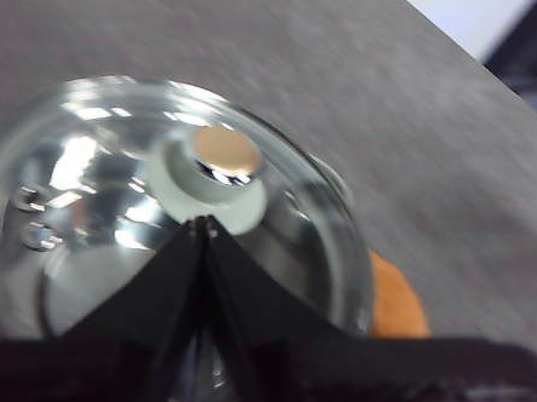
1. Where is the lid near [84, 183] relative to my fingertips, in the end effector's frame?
3.2in to the left, 4.0in down and 8.9in forward
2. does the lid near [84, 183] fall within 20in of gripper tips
yes
